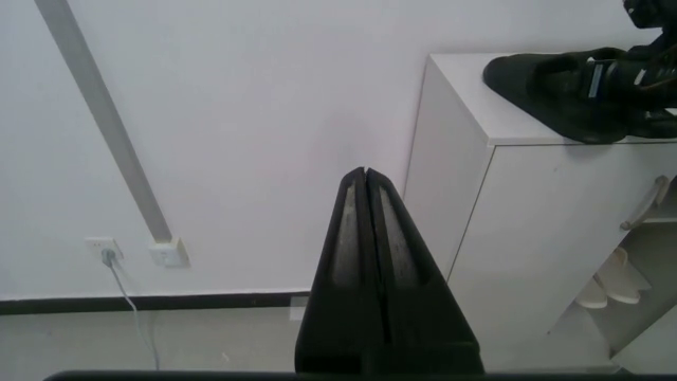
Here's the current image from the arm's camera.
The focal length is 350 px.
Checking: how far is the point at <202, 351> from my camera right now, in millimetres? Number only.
838
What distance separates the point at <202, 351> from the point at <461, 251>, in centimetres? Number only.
70.6
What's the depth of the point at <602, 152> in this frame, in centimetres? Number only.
35.0
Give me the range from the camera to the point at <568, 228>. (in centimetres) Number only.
42.4
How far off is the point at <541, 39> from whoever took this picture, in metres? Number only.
0.534
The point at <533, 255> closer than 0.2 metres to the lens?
No.
